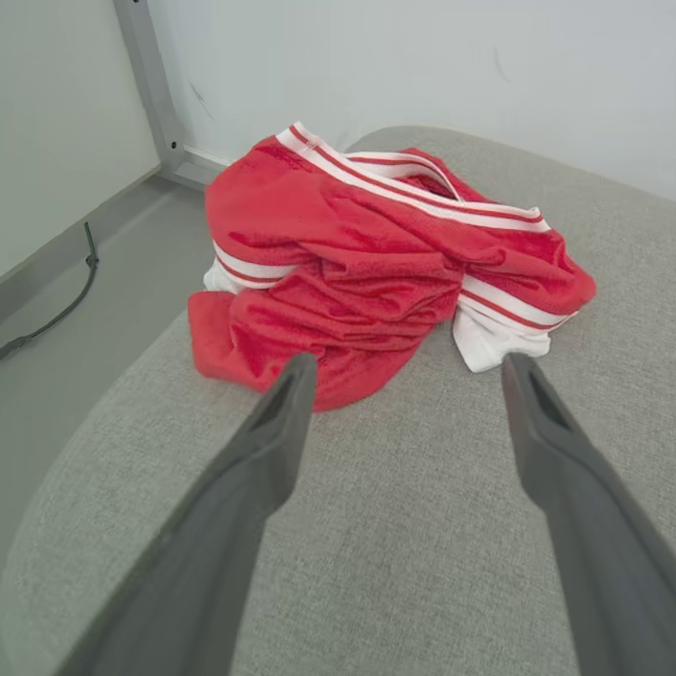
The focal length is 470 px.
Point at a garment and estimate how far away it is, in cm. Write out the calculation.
Location: (366, 273)
Opposite edges: (213, 245), (562, 324)
Apparent span = sqrt((562 - 213)^2 + (324 - 245)^2) = 358 px
Physical span: about 19.0 cm
Depth = focal length * physical span / apparent span = 470 * 19.0 / 358 = 24.9 cm
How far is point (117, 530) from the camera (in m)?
0.218
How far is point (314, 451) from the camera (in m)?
0.236
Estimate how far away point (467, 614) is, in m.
0.200
